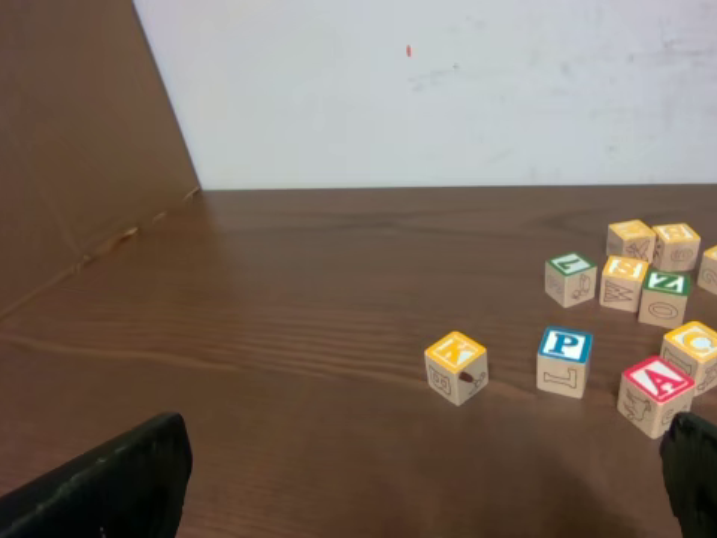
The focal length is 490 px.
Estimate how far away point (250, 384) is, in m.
0.354
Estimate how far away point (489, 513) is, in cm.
25.1
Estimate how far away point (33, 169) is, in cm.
48.8
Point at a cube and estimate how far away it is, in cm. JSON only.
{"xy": [695, 348], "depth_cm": 29.2}
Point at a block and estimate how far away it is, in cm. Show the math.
Location: (655, 395)
Opposite edges: (628, 419), (677, 369)
Size in the image = sqrt((677 - 628)^2 + (419 - 369)^2) = 70 px
Actual size: about 4.1 cm
Depth = focal length * actual size / size in the image = 490 * 4.1 / 70 = 28.7 cm
